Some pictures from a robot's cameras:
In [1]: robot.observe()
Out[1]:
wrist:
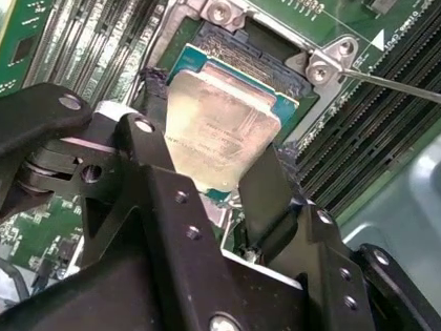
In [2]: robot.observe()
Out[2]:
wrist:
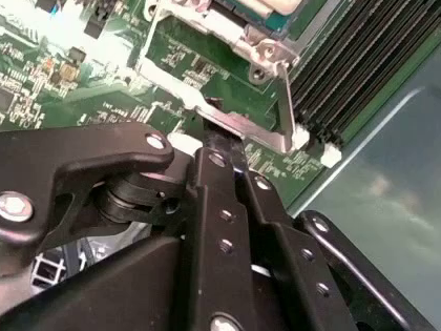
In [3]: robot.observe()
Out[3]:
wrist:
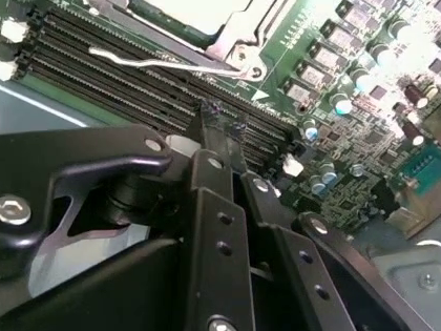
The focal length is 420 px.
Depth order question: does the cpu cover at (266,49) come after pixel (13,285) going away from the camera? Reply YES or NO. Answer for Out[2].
YES

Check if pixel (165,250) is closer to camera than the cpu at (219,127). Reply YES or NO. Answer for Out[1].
YES

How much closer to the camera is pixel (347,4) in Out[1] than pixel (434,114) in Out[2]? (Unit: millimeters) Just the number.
29

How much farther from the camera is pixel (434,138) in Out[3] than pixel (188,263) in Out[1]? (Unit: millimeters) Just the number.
141

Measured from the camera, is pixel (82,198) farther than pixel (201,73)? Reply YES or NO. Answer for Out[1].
NO

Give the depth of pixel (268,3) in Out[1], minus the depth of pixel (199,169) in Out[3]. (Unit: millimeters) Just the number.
44

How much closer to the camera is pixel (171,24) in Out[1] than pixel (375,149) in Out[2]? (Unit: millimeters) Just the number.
52

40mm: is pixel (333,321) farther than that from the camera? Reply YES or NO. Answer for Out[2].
YES

